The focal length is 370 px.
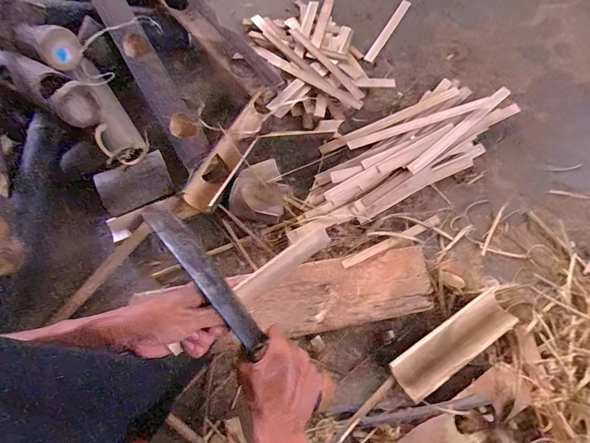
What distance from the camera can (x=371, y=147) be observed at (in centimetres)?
78.5

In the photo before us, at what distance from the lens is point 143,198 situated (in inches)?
27.93

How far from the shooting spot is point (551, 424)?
0.606m

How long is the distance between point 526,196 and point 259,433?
71.0cm

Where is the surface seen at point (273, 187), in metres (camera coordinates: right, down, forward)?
(-0.042, -0.068, 0.737)

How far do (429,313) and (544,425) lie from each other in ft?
0.797

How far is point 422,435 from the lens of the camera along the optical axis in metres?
0.572

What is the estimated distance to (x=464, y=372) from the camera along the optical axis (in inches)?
25.28

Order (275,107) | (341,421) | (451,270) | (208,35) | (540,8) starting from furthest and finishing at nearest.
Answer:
(540,8), (208,35), (275,107), (451,270), (341,421)

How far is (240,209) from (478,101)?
577mm

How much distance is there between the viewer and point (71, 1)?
2.604ft

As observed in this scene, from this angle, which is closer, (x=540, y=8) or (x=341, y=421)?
(x=341, y=421)

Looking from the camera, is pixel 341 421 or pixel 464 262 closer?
pixel 341 421

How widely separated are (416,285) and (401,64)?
1.796 feet

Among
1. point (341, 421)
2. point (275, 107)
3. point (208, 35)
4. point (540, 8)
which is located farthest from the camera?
point (540, 8)

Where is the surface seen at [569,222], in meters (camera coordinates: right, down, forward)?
(0.565, 0.002, 0.760)

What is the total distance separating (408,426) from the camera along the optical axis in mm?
604

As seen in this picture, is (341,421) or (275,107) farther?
(275,107)

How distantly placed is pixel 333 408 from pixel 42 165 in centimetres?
71.4

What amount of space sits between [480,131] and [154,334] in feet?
2.517

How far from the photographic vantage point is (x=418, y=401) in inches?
24.15

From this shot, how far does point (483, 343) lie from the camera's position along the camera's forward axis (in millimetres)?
643

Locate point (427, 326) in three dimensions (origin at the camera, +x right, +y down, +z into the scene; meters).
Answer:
(0.245, 0.194, 0.680)
